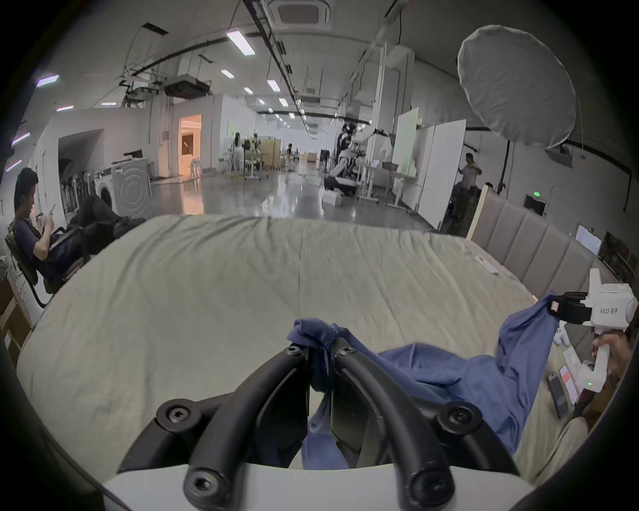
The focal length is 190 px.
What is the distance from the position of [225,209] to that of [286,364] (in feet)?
9.781

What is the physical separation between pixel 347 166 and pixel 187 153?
19.281 ft

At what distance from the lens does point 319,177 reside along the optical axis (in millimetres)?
5506

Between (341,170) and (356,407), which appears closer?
(356,407)

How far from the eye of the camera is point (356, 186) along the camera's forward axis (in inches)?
147.85

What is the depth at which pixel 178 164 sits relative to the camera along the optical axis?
5024mm

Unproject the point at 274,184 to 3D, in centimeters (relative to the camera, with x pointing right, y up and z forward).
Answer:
(-109.4, 174.1, 432.2)

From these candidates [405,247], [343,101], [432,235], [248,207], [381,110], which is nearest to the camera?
[405,247]

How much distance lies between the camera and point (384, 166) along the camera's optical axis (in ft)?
10.910

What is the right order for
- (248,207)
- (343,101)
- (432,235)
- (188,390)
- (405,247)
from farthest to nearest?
1. (343,101)
2. (248,207)
3. (432,235)
4. (405,247)
5. (188,390)

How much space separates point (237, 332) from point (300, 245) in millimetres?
400

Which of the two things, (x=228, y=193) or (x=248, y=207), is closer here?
(x=248, y=207)

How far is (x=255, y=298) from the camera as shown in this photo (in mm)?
418

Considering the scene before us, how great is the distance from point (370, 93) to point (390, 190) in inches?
144.93

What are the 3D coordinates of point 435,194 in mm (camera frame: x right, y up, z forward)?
(1894, 1018, 2622)

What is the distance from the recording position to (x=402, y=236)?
2.878ft

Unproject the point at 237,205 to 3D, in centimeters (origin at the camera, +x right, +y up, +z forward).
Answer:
(-131.8, 82.0, 280.3)

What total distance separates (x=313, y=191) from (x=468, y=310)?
397.9cm

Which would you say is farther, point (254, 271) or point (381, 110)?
point (381, 110)

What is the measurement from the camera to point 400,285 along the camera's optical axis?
524 mm

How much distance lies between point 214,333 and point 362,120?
7.729 meters

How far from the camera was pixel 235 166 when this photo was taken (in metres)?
5.402

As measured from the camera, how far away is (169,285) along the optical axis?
398 mm
